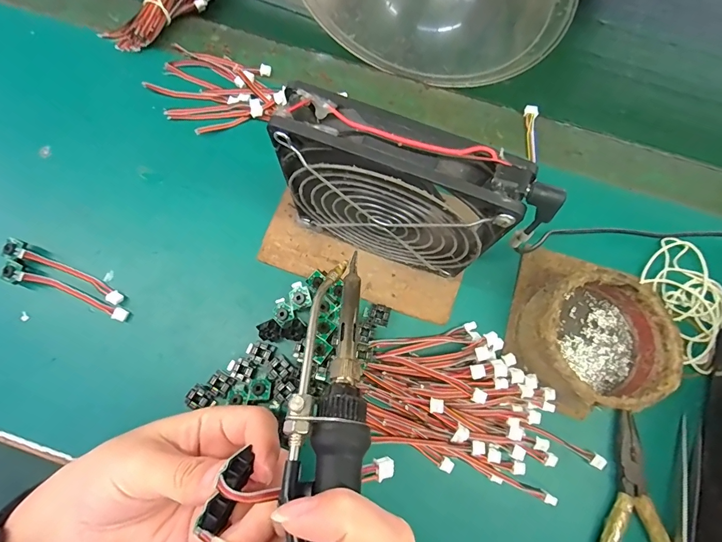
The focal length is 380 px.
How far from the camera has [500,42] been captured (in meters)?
0.27

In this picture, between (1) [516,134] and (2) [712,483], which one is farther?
(1) [516,134]

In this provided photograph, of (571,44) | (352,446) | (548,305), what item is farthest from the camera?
(571,44)

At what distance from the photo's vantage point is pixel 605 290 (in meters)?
0.26

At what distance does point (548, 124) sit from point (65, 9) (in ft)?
1.41

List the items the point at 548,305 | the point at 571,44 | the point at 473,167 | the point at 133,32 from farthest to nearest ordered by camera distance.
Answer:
the point at 571,44, the point at 133,32, the point at 548,305, the point at 473,167

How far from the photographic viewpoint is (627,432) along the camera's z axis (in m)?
0.25

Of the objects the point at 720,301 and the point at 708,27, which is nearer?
the point at 720,301

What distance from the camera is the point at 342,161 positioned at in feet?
0.55

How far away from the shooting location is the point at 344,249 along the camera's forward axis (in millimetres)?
276

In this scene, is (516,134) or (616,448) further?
(516,134)

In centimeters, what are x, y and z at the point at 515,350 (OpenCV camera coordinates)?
(10.7, 5.5, 26.1)

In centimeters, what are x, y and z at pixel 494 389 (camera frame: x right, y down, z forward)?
(8.3, 7.3, 23.2)

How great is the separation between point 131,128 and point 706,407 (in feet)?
1.54

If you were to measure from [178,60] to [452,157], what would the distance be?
0.28 meters

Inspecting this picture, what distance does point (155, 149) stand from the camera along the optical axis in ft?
0.97

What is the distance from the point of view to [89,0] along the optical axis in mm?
331

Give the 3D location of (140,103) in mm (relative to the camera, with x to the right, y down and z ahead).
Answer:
(-178, -136, 305)

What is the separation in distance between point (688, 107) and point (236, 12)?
40.7 centimetres

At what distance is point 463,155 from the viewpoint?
0.16m

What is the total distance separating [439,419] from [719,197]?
0.931 ft

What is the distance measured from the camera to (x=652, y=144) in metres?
0.32

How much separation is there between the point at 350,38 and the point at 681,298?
31.4 centimetres
